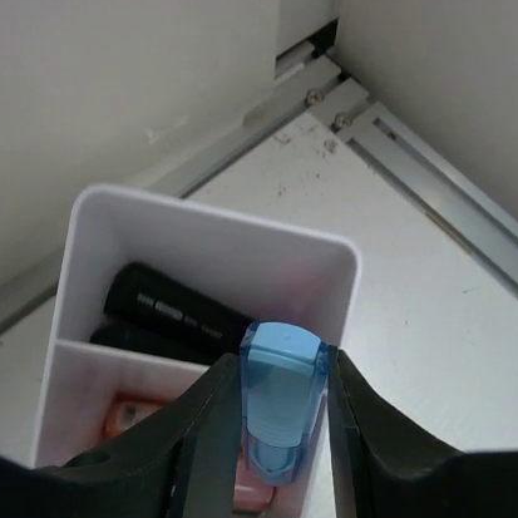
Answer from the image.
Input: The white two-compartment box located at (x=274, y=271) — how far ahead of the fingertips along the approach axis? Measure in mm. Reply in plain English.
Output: Projected onto the approach axis, the distance from the fingertips to the white two-compartment box located at (x=274, y=271) comes to 56 millimetres.
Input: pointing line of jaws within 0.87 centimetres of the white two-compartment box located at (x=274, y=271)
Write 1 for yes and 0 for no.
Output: 0
